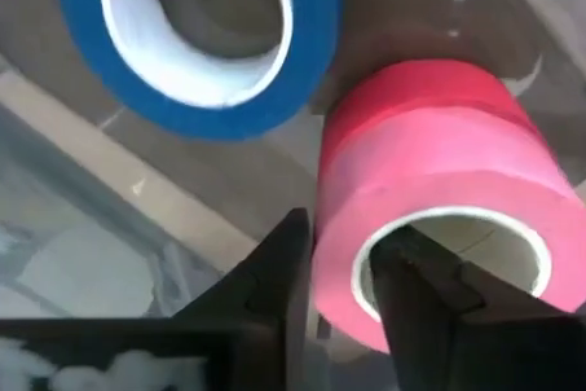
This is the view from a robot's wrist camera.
The pink tape roll at pixel <443, 162> is fixed in place; which horizontal direction should the blue roll at pixel <212, 97> be shifted to reach it?

Right.

Is the blue roll at pixel <212, 97> down or up from the pink tape roll at pixel <443, 162> as it appears in the image?

Up.

